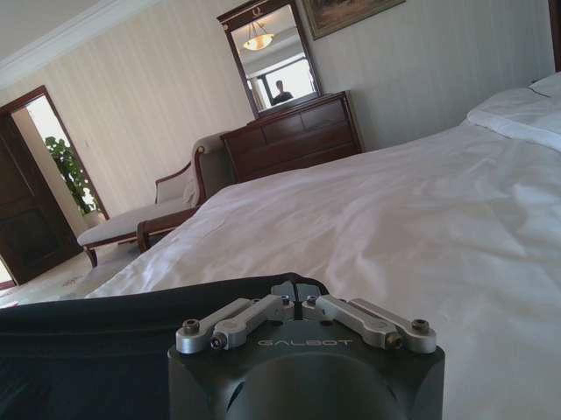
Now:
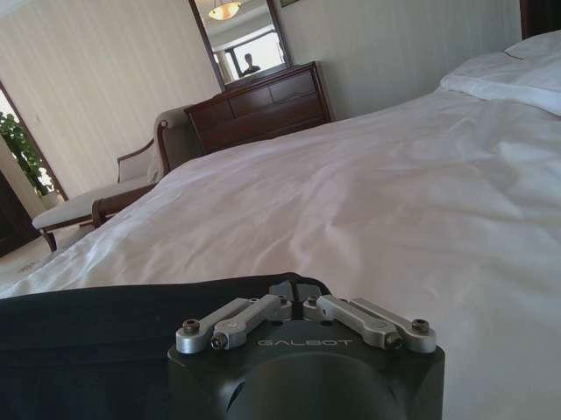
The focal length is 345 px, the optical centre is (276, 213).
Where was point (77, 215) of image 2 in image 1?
[118, 234]
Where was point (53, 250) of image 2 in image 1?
[94, 266]
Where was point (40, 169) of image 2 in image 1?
[84, 189]
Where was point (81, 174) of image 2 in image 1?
[121, 195]
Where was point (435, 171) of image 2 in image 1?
[454, 209]
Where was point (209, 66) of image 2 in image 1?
[243, 94]
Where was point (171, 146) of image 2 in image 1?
[206, 170]
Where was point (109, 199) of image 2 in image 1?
[152, 221]
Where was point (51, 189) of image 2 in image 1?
[93, 208]
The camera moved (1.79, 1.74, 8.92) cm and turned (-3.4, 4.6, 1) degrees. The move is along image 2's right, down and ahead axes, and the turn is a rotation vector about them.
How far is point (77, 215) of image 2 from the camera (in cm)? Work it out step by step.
Same point in image 1: (118, 234)
Lens distortion: small
Without the rotation = (118, 234) rotated by (3.4, -4.6, -1) degrees = (84, 217)
Shift in x = 84 - 77 = 7 px, too small to triangulate
Depth by eye ≈ 331.4 cm
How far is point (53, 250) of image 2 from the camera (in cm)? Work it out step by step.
Same point in image 1: (94, 266)
Lens distortion: small
Without the rotation = (94, 266) rotated by (3.4, -4.6, -1) degrees = (59, 251)
Shift in x = 59 - 53 = 6 px, too small to triangulate
Depth by eye ≈ 346.1 cm
